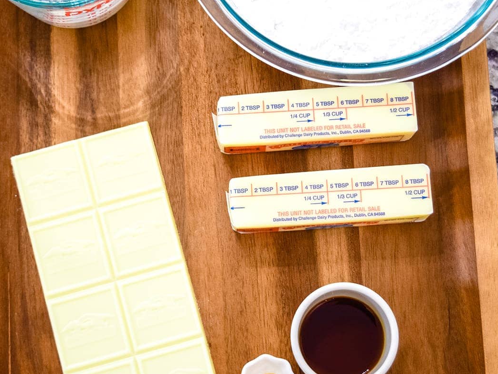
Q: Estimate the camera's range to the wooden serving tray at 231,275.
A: 55.6 centimetres
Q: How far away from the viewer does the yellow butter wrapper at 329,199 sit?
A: 54.5 centimetres
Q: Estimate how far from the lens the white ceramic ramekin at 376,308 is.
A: 53.7 centimetres
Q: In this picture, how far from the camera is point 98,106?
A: 56.6 centimetres
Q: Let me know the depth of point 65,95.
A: 56.7 centimetres
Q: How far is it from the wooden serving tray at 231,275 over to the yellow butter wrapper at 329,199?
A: 7.5 centimetres
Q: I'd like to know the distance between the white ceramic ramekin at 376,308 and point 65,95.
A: 22.7 centimetres
